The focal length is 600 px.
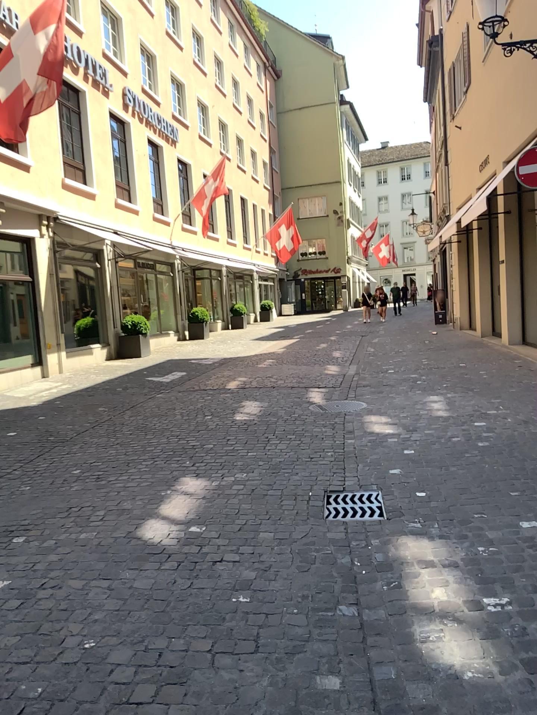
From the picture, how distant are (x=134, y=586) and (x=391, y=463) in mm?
2425

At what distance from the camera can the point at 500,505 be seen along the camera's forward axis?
3602 millimetres

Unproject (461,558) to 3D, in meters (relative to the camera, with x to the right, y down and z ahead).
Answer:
(0.95, 1.00, 2.94)

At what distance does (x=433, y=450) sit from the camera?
4.87 m

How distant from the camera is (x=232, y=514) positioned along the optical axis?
3.75 meters

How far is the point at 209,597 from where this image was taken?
8.79ft

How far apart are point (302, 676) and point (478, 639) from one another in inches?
27.1

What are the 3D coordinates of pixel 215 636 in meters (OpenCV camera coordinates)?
(-0.21, 1.12, 2.37)

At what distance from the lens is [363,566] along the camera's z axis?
2.94 m

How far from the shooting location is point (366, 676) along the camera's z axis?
2094 millimetres

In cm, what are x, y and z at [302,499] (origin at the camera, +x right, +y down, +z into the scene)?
(22, 96, 397)

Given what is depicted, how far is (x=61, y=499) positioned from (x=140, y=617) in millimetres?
1866

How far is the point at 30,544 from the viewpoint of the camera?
3.42m

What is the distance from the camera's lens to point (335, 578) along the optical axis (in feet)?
9.30

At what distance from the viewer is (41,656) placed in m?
2.28
